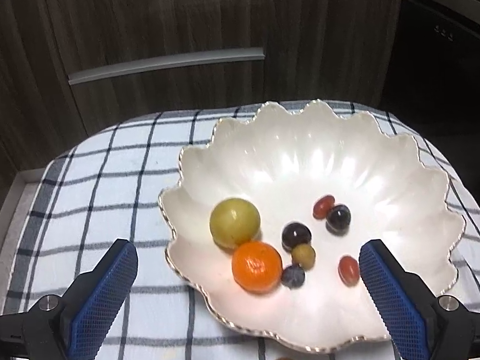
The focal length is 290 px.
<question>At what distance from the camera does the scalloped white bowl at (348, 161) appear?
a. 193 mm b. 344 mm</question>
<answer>b</answer>
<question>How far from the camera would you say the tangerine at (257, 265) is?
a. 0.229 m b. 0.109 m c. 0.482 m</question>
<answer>a</answer>
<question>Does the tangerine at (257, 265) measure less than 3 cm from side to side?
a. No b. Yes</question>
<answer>a</answer>
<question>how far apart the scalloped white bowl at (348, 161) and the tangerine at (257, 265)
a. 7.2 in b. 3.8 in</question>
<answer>a</answer>
